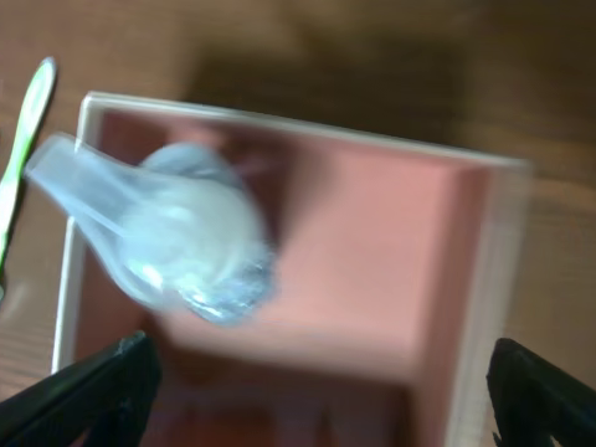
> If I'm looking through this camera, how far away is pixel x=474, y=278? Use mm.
186 mm.
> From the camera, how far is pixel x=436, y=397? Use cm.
22.8 cm.
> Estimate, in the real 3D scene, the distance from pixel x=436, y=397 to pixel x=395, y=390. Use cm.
4.9 cm.
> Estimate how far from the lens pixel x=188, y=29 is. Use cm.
26.5 cm.
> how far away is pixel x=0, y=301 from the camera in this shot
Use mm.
290 mm.
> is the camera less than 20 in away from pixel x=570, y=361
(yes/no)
Yes.
